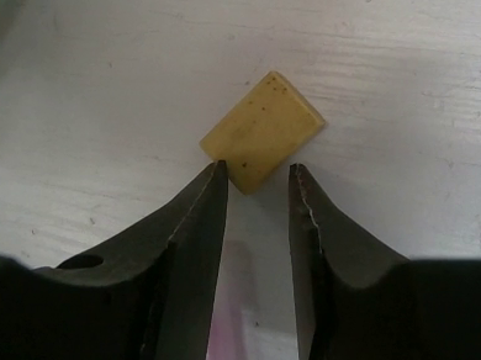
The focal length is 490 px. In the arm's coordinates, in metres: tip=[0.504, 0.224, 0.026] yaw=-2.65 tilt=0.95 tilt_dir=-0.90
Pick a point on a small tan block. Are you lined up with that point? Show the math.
Small tan block: at (263, 132)
Where the gripper would land if it went straight down: (259, 176)
Error right in the picture ≈ 0.002 m
Error up in the picture ≈ 0.014 m
Picture right, in the arm's axes = (cos(yaw), sin(yaw)) = (cos(-2.65), sin(-2.65)) = (-0.882, -0.472)
Picture up, in the arm's axes = (-sin(yaw), cos(yaw)) = (0.472, -0.882)
Move = error right × picture right + error up × picture up = 0.002 × (-0.882, -0.472) + 0.014 × (0.472, -0.882) = (0.005, -0.013) m
Goal = tip + move = (0.504, 0.224) + (0.005, -0.013) = (0.509, 0.211) m
Distance to move = √(0.005² + (-0.013)²) = 0.014 m
Lined up (within 0.02 m)? 0.014 < 0.02, so yes
